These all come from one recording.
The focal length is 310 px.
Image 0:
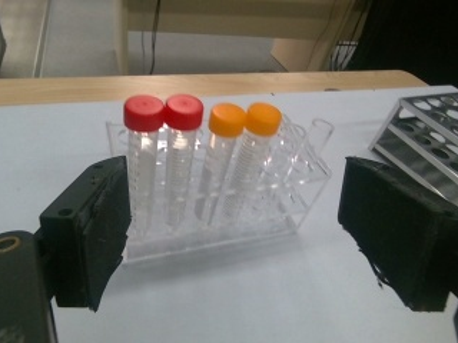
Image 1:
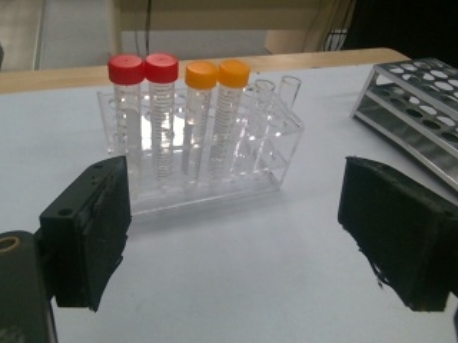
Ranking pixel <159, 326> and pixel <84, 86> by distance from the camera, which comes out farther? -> pixel <84, 86>
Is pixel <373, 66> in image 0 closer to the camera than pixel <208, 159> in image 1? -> no
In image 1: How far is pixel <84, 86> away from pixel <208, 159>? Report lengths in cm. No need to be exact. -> 28
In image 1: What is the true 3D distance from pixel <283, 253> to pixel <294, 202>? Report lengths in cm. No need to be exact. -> 6
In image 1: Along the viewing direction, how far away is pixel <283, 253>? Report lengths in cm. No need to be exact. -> 25
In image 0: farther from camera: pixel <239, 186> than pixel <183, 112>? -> yes
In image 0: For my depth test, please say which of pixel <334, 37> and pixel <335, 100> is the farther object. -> pixel <334, 37>
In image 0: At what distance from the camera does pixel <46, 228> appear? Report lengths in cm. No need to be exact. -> 6
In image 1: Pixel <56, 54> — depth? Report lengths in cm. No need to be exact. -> 188
